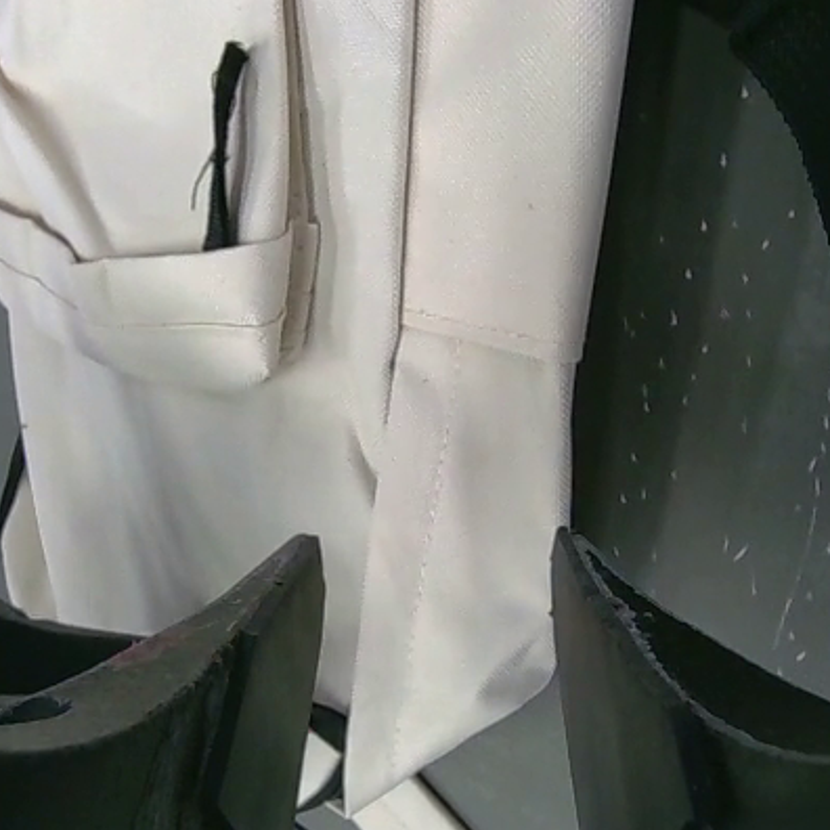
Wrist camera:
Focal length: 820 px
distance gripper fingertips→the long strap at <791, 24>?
approx. 0.133 metres
